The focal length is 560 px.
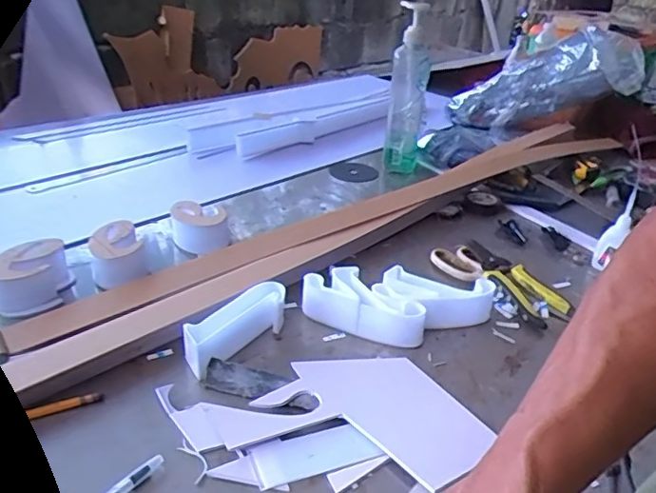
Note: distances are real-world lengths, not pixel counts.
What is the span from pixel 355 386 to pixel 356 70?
251.5 centimetres

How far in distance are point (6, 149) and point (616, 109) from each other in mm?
1468

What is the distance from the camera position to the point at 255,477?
43.2cm

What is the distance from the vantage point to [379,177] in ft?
3.37

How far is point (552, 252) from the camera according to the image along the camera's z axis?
79.9 centimetres

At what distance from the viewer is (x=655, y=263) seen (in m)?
0.31

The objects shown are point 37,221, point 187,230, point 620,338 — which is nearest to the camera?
point 620,338

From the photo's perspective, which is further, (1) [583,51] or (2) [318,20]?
(2) [318,20]

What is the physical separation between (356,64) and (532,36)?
1365mm

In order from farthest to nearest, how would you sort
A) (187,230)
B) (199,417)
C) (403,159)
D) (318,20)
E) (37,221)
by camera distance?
(318,20)
(403,159)
(37,221)
(187,230)
(199,417)

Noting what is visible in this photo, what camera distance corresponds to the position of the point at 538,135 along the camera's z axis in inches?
43.01

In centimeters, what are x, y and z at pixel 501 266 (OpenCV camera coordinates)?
(22.2, 2.5, 71.6)

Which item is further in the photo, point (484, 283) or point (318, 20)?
point (318, 20)

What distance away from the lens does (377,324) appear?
0.58 m

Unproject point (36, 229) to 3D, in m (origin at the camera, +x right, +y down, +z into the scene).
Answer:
(-0.469, -0.027, 0.900)

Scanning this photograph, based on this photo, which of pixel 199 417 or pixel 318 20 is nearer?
pixel 199 417

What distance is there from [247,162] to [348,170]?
7.38 inches

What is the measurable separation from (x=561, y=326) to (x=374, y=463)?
0.30 meters

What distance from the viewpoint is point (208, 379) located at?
1.695ft

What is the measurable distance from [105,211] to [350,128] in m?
0.54

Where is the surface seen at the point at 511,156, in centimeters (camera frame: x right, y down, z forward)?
(33.0, -16.2, 100.8)

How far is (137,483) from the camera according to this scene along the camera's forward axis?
419mm

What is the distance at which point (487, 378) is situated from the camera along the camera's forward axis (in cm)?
55.7
